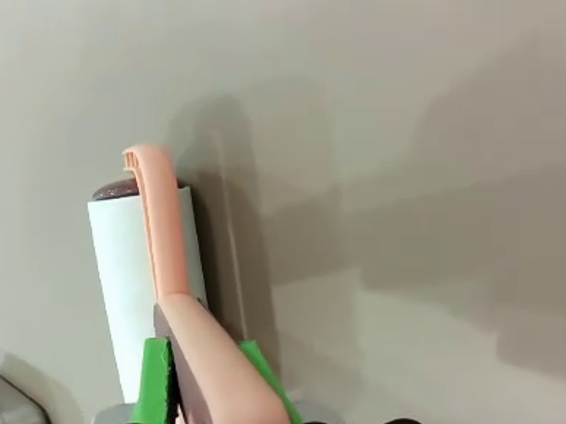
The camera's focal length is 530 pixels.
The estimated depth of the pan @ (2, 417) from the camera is 39.4 cm.
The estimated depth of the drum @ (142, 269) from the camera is 19.2 cm.
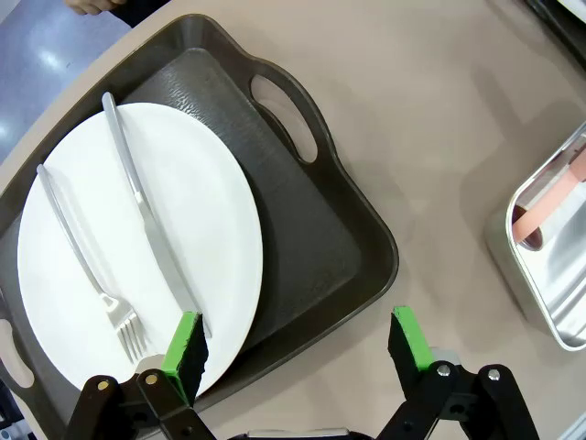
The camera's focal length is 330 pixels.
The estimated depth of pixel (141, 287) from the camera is 23.9 cm.
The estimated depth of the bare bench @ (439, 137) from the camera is 23.8 cm.
